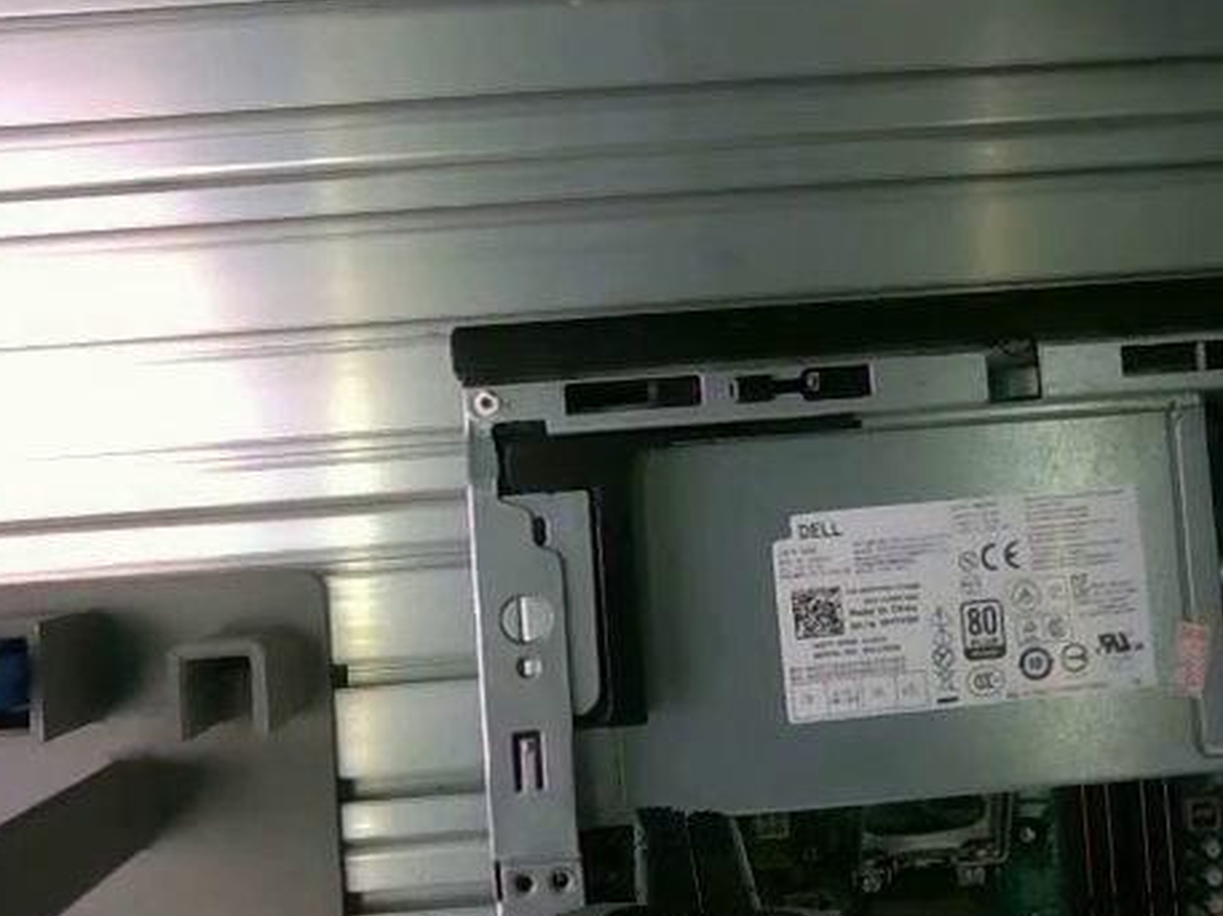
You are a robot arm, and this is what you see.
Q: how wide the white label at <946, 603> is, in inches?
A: It's about 1.7 inches across.
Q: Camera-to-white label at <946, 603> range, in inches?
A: Maybe 8.6 inches.
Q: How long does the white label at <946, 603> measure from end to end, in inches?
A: Approximately 3.0 inches.
